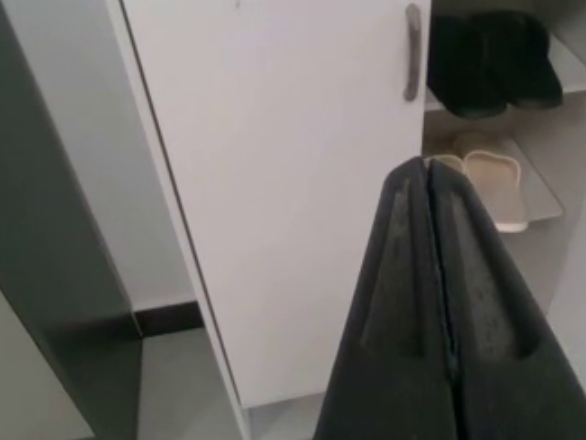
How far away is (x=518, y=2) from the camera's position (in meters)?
0.775

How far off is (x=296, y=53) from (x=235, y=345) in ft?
1.331

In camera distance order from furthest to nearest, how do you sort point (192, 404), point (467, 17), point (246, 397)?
point (192, 404) → point (246, 397) → point (467, 17)

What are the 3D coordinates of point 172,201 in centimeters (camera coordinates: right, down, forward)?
(-11.4, -1.9, 59.1)

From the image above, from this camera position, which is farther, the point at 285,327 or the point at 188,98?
the point at 285,327

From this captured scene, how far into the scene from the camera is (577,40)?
2.227 feet

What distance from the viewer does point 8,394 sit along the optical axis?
76.0 centimetres

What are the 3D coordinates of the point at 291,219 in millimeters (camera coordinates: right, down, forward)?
(0, -1, 632)

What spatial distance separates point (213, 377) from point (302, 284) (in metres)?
0.433

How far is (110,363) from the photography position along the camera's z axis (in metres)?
0.936

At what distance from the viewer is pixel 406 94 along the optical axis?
544 mm

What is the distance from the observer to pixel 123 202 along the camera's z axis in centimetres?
93.8

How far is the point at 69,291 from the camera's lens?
32.14 inches

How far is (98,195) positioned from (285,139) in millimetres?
455

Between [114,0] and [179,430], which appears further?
[179,430]

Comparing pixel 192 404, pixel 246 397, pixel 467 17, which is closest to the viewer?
pixel 467 17

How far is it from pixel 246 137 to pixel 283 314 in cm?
26.8

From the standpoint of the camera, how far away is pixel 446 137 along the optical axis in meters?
0.891

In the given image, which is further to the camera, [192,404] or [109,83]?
[192,404]

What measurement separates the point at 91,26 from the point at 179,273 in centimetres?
44.8

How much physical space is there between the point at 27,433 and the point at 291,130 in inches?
22.11

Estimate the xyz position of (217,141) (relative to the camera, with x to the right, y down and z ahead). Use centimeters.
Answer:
(-6.7, -7.2, 55.5)

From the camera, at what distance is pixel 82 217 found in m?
0.906
